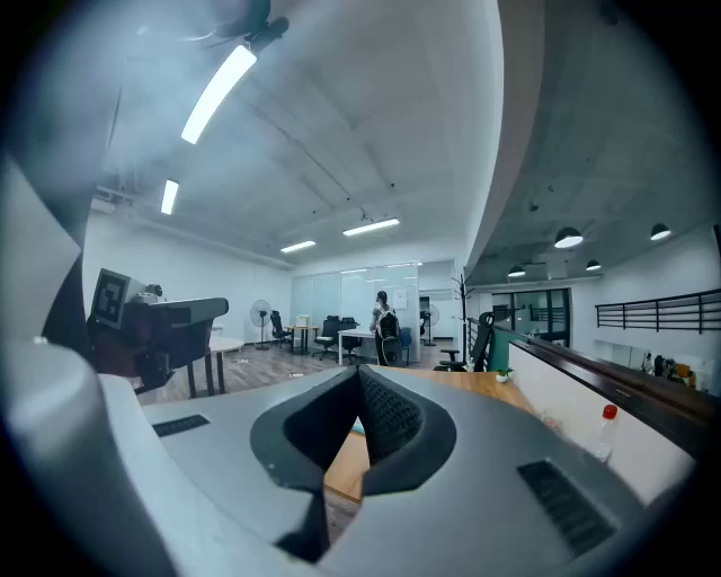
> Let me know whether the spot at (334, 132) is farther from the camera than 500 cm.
no
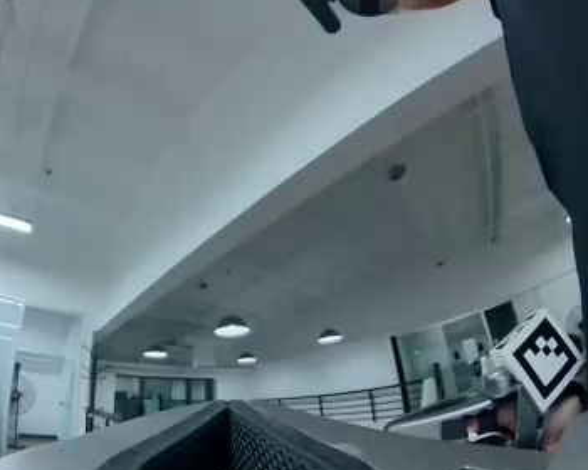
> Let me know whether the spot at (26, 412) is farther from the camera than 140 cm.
yes
